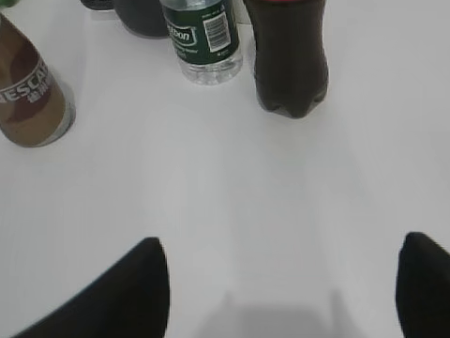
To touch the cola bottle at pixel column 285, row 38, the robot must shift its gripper 0.5 centimeters to the right, 3.0 centimeters up and 21.3 centimeters forward.
